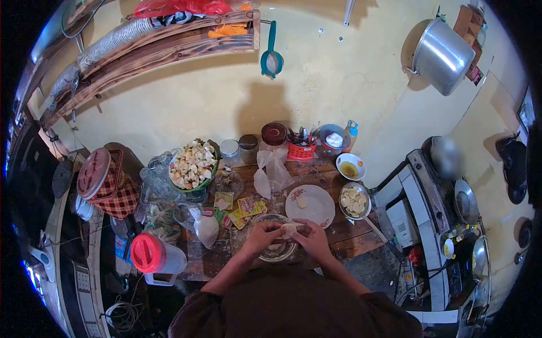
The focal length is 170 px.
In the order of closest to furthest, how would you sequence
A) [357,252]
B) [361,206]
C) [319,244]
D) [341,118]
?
1. [319,244]
2. [357,252]
3. [361,206]
4. [341,118]

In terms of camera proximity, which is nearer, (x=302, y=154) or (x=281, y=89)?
(x=281, y=89)

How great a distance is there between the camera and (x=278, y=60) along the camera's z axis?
46.5cm

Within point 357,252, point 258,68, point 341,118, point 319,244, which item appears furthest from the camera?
point 341,118

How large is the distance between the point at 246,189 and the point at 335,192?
16.54 inches

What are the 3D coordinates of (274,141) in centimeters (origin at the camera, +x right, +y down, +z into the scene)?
(-0.1, -8.9, 67.3)

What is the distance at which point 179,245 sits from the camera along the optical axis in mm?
590

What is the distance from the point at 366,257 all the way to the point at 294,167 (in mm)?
1267

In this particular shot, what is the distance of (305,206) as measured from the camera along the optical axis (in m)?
0.715

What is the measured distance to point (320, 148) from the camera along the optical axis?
0.826 metres

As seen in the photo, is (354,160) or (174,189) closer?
(174,189)

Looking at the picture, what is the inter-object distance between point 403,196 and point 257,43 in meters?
1.712

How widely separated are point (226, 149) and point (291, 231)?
494 mm

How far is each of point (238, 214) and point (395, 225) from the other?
1.650 m

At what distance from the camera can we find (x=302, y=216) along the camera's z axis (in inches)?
27.09

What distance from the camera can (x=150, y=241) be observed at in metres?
0.383

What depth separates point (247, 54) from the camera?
18.67 inches

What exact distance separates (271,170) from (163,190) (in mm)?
527

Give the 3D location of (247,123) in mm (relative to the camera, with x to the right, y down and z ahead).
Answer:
(-118, -178, 728)

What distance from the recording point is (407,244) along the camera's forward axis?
1.202 m

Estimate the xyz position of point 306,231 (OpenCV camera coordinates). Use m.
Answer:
(0.085, 0.179, 0.435)

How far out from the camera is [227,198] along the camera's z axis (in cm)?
72.6

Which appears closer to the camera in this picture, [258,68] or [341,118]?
[258,68]
